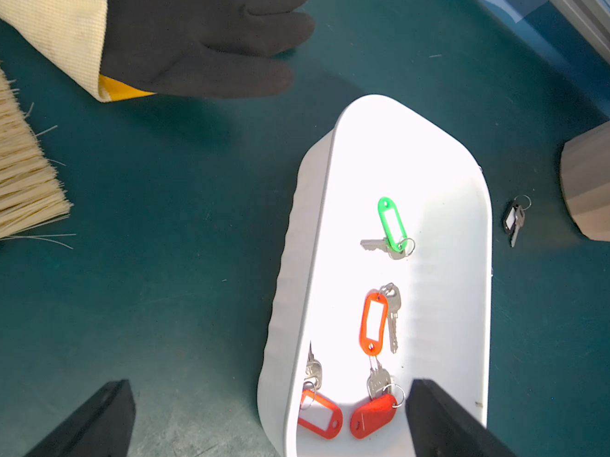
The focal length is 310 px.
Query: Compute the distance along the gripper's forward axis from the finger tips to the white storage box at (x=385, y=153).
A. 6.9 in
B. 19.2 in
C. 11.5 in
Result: A
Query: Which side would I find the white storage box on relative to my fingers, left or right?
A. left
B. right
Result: B
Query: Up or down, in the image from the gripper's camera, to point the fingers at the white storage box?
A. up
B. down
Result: A
